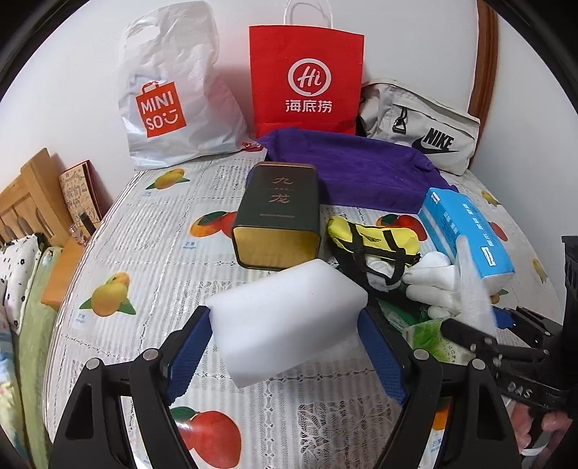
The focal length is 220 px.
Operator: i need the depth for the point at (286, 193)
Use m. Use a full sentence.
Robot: Relative to the camera, the point at (286, 193) sits at a depth of 0.216 m.
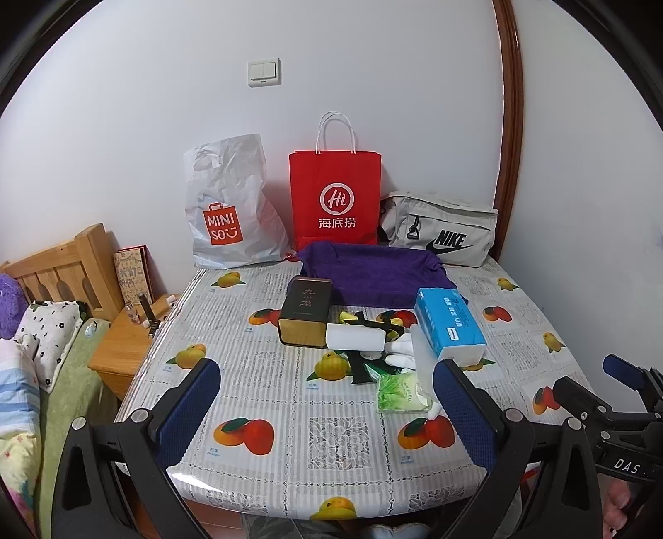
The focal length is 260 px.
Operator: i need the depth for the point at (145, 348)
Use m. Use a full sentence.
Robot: Relative to the camera, the point at (145, 348) sits at a depth of 0.608 m.
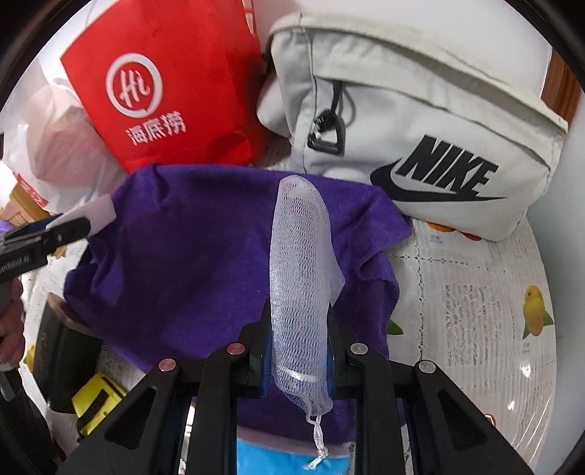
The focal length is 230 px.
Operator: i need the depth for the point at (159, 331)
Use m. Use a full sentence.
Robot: Relative to the camera, the point at (159, 331) sits at a depth of 0.165 m.
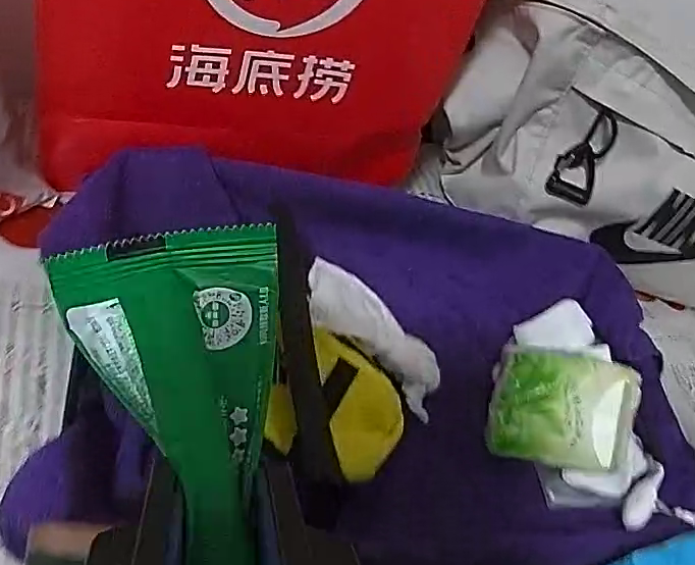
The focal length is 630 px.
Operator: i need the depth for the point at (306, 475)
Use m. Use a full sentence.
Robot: Relative to the camera, the point at (306, 475) sits at a depth of 0.228 m.
